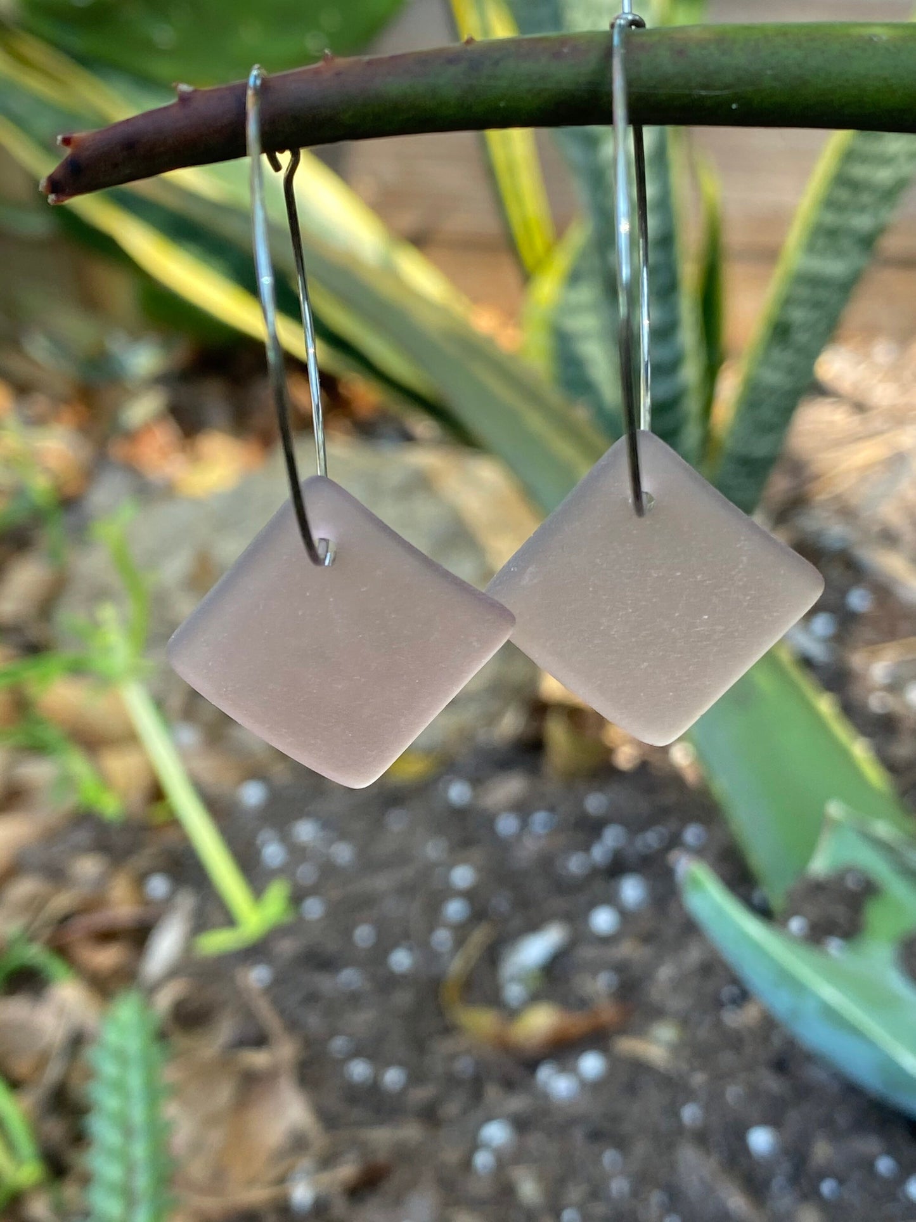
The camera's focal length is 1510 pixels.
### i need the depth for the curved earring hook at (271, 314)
119 millimetres

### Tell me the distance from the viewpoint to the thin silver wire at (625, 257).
115 millimetres

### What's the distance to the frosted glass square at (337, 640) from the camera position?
133 millimetres

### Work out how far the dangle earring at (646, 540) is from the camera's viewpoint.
131 millimetres

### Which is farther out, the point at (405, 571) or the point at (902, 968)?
the point at (902, 968)

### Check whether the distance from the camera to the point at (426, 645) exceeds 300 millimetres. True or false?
false

